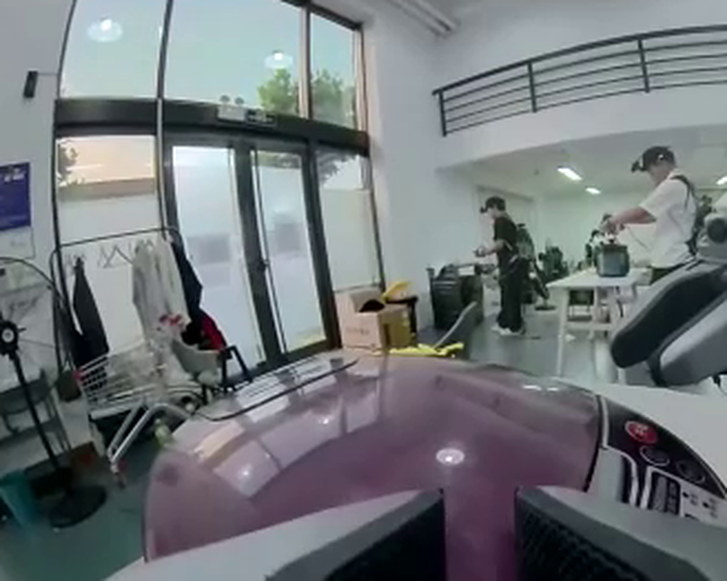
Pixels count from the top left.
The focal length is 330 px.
Pixel x=701, y=409 closer than pixel x=371, y=111?
Yes.
Could you estimate how far pixel x=459, y=335 is from the camera?
4.1 ft.
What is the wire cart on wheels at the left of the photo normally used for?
Carrying shopping
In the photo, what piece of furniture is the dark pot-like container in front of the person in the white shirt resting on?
A white table
Quick one: depth of the railed mezzanine at x=666, y=60?
8.3 ft.
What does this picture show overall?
A wide-angle view of a bright, high-ceilinged workspace, with a glossy purplish surface in front of the gripper and people in caps working in the background.
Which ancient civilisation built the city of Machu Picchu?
The Inca
